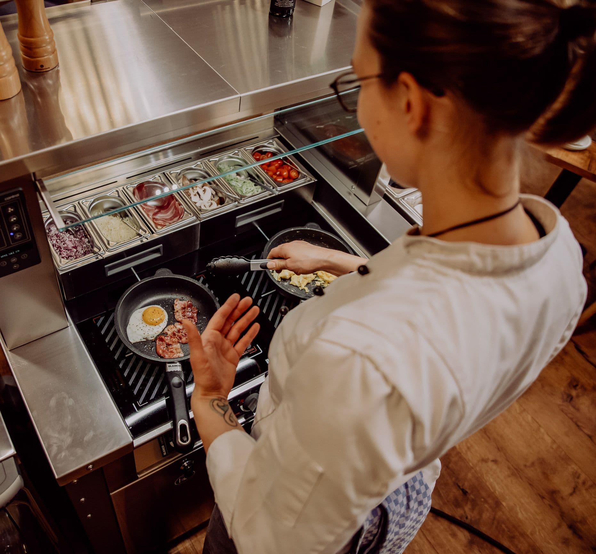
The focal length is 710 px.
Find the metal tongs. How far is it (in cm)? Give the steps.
Location: (235, 265)
Endpoints: (207, 265), (272, 260)
Size in pixels = sqrt((272 - 207)**2 + (265 - 260)**2) = 65 px
Physical size ~ 13.4 cm
Depth = focal length * physical size / size in pixels = 710 * 13.4 / 65 = 146.4 cm
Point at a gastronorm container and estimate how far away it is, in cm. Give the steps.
Location: (286, 160)
Endpoints: (251, 144), (311, 182)
Size in pixels = sqrt((311 - 251)**2 + (182 - 144)**2) = 71 px
Physical size ~ 16.3 cm
Depth = focal length * physical size / size in pixels = 710 * 16.3 / 71 = 163.0 cm
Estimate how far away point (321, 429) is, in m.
0.921
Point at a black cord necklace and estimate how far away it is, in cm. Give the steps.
Location: (477, 221)
Endpoints: (426, 235), (520, 202)
Size in pixels = sqrt((520 - 426)**2 + (235 - 202)**2) = 100 px
Physical size ~ 13.5 cm
Depth = focal length * physical size / size in pixels = 710 * 13.5 / 100 = 95.8 cm
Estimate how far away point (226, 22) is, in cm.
134.1
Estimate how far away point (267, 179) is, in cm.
161.3
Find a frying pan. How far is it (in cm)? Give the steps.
Location: (146, 348)
Endpoints: (158, 270), (181, 452)
Size in pixels = sqrt((181 - 158)**2 + (452 - 270)**2) = 183 px
Physical size ~ 38.9 cm
Depth = focal length * physical size / size in pixels = 710 * 38.9 / 183 = 150.9 cm
